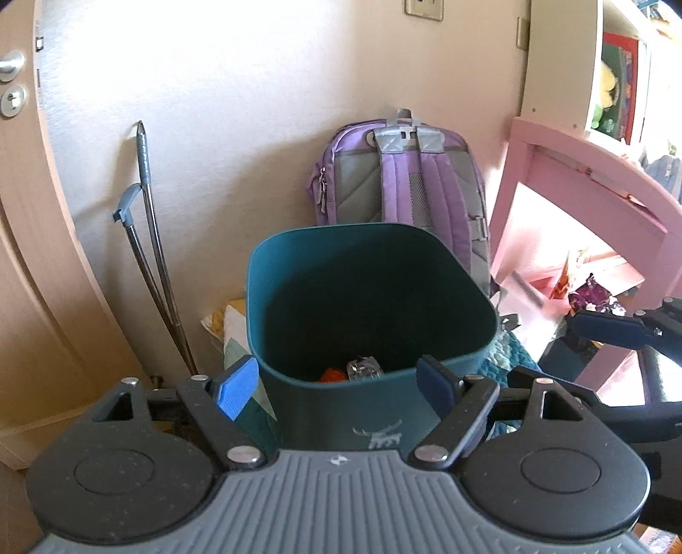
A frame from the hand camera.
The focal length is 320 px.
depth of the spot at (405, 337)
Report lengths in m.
0.452 metres.
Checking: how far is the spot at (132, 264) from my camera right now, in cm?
57.7 centimetres.
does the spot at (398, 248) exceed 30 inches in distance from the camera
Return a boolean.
False
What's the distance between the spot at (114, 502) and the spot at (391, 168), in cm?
53.3 centimetres.
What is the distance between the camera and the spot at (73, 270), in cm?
43.1 centimetres.
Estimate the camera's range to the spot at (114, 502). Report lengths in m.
0.037 metres.
